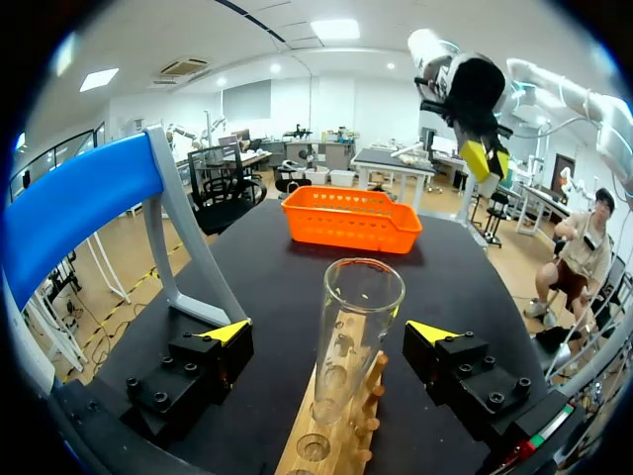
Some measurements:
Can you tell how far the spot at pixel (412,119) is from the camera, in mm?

Estimated at 4088 mm.

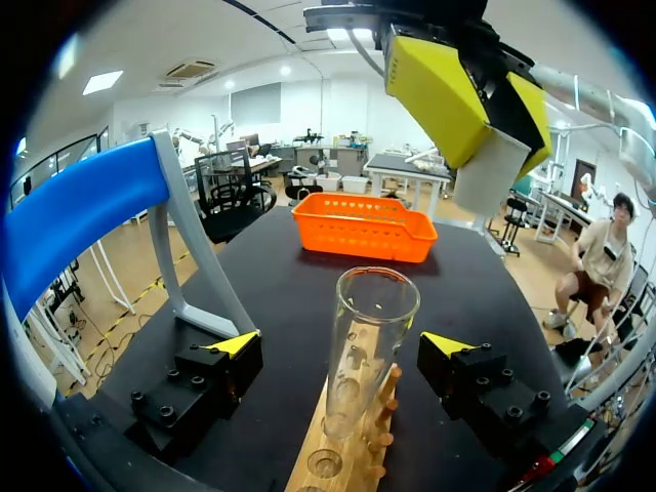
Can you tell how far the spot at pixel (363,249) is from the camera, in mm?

Estimated at 436 mm.

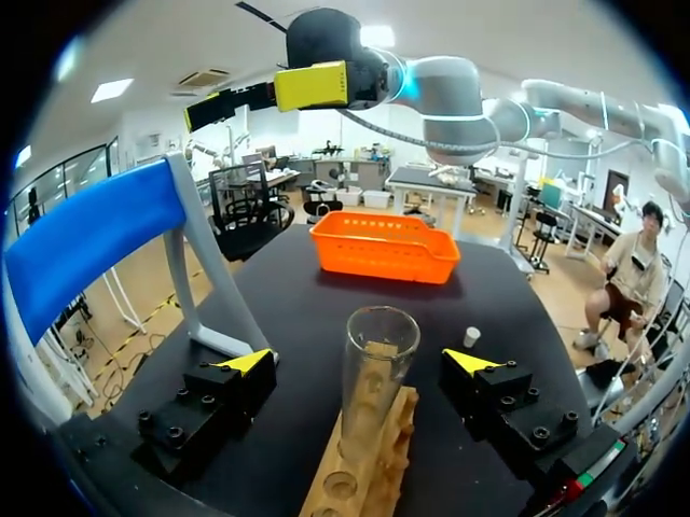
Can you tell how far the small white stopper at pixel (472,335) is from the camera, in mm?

Estimated at 288 mm.

